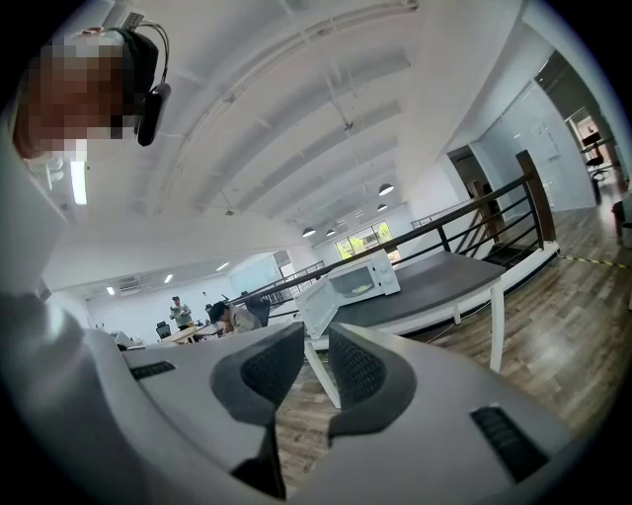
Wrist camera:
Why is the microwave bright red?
The microwave isn't red; it is white.

Pick the farther one: the surface at 244,314 or the white microwave at 361,278.
surface at 244,314

If I'm looking through this camera, how far away is the dark table at 434,280? (in cm)
74

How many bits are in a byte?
Eight bits

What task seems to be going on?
Opening or closing a microwave

How far is the surface at 292,135 from me, looking through this camera? (in cm)
273

The surface at 437,221: more than 80 centimeters from the lens or not?
yes

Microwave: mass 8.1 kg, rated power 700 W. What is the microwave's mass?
The microwave's mass is 8.1 kg.

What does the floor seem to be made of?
Wood or wood-look planks

